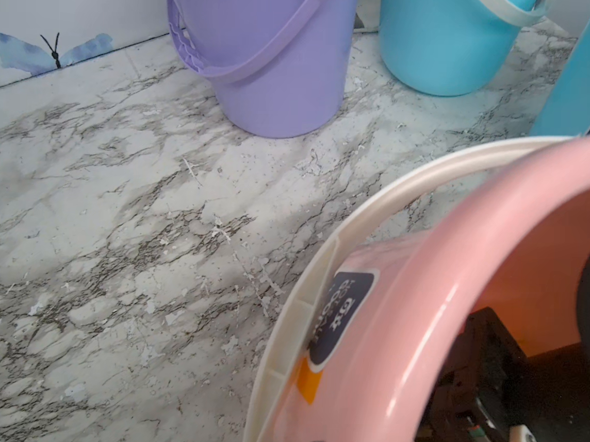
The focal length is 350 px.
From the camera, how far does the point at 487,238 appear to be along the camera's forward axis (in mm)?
66

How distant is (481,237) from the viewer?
66 millimetres

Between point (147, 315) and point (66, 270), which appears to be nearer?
point (147, 315)

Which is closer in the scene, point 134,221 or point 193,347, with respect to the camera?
point 193,347

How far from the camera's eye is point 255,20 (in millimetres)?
307

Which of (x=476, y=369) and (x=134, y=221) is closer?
(x=476, y=369)

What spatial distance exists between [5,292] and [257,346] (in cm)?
23.9

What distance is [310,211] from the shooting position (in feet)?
1.23

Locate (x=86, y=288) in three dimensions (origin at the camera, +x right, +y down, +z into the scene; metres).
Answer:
(-0.191, 0.062, 0.350)

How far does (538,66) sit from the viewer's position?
0.48 metres

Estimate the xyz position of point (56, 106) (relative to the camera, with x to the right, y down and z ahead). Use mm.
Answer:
(-282, -125, 483)

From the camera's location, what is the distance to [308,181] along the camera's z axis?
15.65 inches

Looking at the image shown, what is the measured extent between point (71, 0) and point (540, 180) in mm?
605

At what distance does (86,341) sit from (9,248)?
0.13 meters

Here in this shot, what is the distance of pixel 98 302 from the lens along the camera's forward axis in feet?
1.12

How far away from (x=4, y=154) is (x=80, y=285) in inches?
7.71

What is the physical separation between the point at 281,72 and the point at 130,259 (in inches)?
8.78

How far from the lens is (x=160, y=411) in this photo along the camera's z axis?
28.6cm

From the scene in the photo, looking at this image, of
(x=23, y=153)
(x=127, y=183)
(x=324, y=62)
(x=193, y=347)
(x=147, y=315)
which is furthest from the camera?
(x=23, y=153)

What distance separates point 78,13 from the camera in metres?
0.53

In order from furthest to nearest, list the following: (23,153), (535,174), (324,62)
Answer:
1. (23,153)
2. (324,62)
3. (535,174)

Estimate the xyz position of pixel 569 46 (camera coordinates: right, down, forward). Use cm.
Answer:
(41.5, -24.7, 49.9)

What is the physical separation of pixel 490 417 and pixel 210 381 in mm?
230
